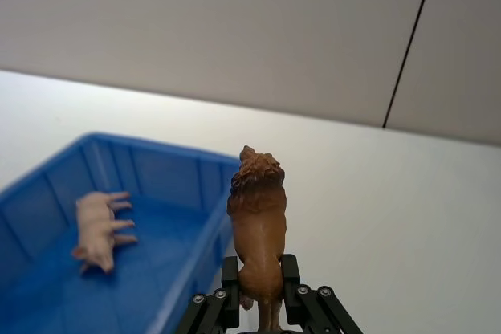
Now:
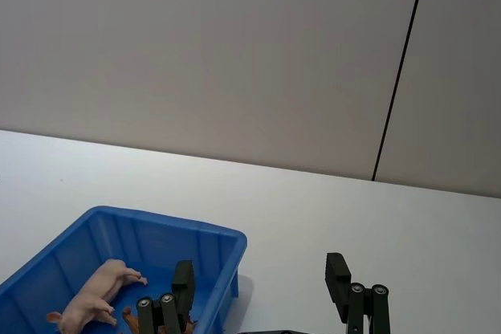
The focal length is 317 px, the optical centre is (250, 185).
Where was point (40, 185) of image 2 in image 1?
[35, 121]
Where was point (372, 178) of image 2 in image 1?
[383, 125]
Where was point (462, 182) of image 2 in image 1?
[477, 131]
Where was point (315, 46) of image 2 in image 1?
out of view
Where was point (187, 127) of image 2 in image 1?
[189, 66]
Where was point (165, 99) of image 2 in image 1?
[166, 35]
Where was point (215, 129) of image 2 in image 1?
[219, 69]
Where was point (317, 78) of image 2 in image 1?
[331, 10]
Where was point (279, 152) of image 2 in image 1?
[285, 95]
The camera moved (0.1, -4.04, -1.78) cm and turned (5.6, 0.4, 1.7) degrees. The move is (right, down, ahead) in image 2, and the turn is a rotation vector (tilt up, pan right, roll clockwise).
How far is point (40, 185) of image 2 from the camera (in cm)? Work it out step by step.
In image 1: (35, 121)
Lens distortion: small
With the camera's turn undone = (35, 121) rotated by (-5.6, -0.4, -1.7) degrees = (33, 159)
Disparity in y = 159 - 185 = -26 px
Pixels from centre = 159 - 185 = -26 px
Depth = (focal length * move down - pixels from centre * move ahead) / disparity = (317 * (-4.04) - (-26) * (-1.78)) / (-26) = (-1280.68 - 46.28) / (-26) = -1326.96 / (-26) = 51.0 cm
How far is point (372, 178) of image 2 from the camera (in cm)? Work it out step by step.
In image 1: (383, 125)
Lens distortion: small
With the camera's turn undone = (383, 125) rotated by (-5.6, -0.4, -1.7) degrees = (377, 153)
Disparity in y = 153 - 178 = -25 px
Pixels from centre = 153 - 185 = -32 px
Depth = (focal length * move down - pixels from centre * move ahead) / disparity = (317 * (-4.04) - (-32) * (-1.78)) / (-25) = (-1280.68 - 56.96) / (-25) = -1337.64 / (-25) = 53.5 cm
